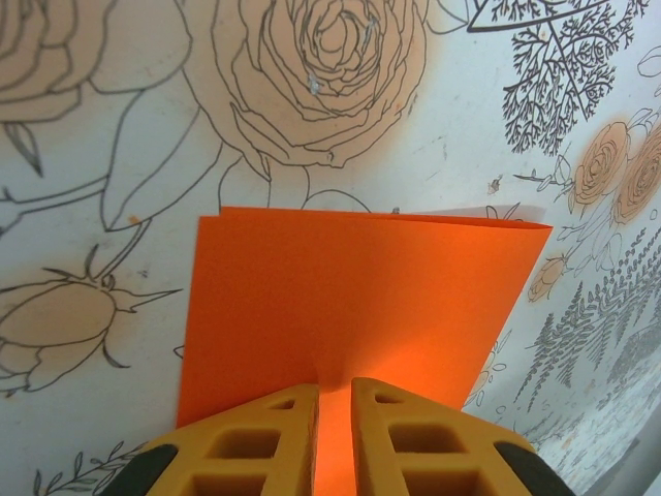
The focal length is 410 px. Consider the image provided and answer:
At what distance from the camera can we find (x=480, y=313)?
11.8 cm

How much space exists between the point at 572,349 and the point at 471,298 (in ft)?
0.392

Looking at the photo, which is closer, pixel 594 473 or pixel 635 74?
pixel 635 74

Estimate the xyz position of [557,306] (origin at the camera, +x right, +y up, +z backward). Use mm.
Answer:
(89, -23, -156)

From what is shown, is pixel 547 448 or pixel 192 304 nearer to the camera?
pixel 192 304

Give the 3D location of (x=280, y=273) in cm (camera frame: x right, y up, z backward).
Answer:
(-0.8, -0.4, -7.1)

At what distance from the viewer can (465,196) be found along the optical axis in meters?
0.092

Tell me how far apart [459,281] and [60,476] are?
0.090m

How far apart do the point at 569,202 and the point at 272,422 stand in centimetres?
10.8

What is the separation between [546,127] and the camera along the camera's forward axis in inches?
3.88

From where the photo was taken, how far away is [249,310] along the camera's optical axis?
7.1 cm

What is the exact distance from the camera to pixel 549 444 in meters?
0.262

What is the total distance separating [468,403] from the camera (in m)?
0.149

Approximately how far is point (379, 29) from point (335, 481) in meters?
0.114

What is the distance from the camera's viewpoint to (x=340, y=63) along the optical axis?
0.060m

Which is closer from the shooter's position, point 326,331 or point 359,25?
point 359,25

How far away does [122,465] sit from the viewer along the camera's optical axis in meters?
0.071

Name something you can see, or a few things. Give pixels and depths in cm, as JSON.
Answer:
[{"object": "paper", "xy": [362, 300], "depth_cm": 8.6}]
